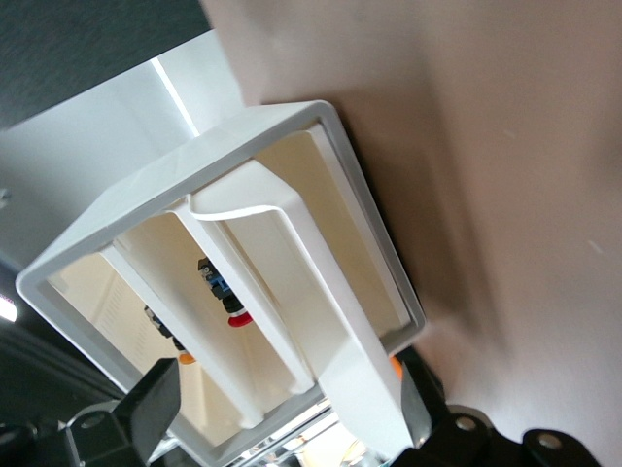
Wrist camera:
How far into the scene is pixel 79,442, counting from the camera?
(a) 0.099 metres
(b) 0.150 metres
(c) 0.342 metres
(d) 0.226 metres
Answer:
a
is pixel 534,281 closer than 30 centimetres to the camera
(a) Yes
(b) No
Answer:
a
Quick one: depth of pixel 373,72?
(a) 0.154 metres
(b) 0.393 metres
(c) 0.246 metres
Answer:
c
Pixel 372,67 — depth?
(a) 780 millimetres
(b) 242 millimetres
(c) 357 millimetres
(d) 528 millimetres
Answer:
b
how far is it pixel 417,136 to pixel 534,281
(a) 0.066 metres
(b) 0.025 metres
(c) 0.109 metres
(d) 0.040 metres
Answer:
c
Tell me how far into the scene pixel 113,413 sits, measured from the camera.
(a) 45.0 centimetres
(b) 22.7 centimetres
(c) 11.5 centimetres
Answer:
c
